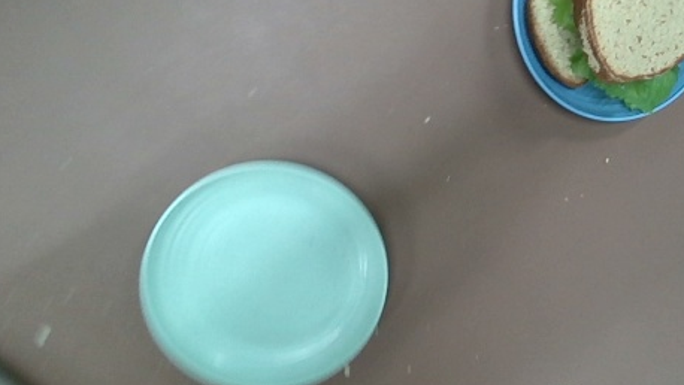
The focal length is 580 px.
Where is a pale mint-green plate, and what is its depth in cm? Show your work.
Position in the image: (263, 272)
Edge pixels: (141, 278), (387, 278)
Apparent size = 387 − 141 = 246 px
True size ≈ 19.9 cm
Depth = focal length × true size / apparent size = 580 × 19.9 / 246 = 46.9 cm
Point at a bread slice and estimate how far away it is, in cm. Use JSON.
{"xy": [642, 0], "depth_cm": 46.3}
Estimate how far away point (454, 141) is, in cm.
51.8
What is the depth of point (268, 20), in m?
0.471
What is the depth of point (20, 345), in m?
0.471
